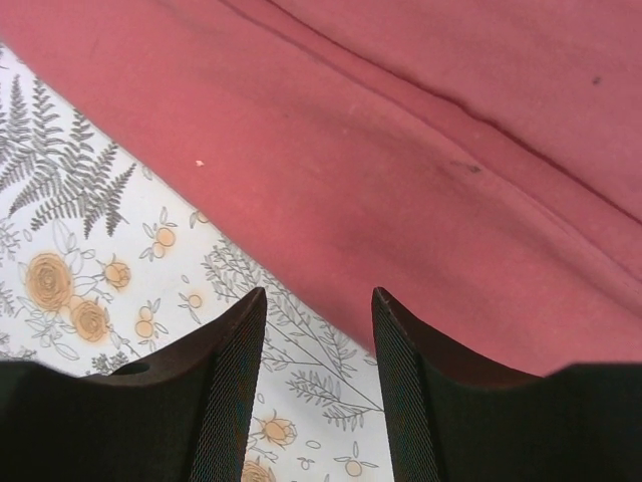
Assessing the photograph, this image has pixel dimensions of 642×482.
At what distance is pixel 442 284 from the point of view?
0.199 m

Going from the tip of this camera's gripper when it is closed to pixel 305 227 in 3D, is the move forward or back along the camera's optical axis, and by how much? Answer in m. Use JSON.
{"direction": "forward", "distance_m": 0.057}

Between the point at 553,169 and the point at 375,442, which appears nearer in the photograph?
the point at 553,169

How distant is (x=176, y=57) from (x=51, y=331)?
0.200 meters

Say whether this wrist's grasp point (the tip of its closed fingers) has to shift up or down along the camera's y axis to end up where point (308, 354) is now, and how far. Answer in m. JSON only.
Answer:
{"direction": "down", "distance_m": 0.042}

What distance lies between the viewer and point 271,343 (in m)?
0.226

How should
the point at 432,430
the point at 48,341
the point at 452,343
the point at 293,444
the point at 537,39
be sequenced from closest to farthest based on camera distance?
the point at 432,430
the point at 452,343
the point at 537,39
the point at 293,444
the point at 48,341

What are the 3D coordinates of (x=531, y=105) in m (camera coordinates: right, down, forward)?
(0.098, -0.065, 0.182)

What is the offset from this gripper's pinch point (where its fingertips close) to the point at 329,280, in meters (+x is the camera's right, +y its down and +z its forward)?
(0.006, -0.001, 0.057)

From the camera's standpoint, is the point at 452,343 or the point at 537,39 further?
the point at 537,39

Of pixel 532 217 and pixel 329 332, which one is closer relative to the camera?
pixel 532 217

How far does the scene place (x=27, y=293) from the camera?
0.887 ft

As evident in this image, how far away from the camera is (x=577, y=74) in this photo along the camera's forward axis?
0.178 metres

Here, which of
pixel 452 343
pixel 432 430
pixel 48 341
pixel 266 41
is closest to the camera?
pixel 432 430

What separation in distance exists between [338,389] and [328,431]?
26 mm

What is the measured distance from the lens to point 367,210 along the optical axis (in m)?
0.198

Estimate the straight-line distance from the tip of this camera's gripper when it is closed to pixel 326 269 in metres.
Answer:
0.057

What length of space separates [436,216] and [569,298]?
0.073 m

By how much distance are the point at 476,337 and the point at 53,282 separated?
26.8 cm

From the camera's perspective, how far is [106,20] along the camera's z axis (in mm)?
224

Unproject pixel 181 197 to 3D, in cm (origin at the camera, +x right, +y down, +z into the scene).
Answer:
(-8.4, -2.9, 23.4)

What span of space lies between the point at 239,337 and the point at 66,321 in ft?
0.729

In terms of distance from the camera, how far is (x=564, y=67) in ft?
0.587

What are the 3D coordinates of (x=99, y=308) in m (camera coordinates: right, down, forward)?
(-0.145, 0.041, 0.255)

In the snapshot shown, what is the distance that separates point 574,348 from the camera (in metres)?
0.186

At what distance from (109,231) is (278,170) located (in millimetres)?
124

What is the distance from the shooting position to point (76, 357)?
0.263 meters
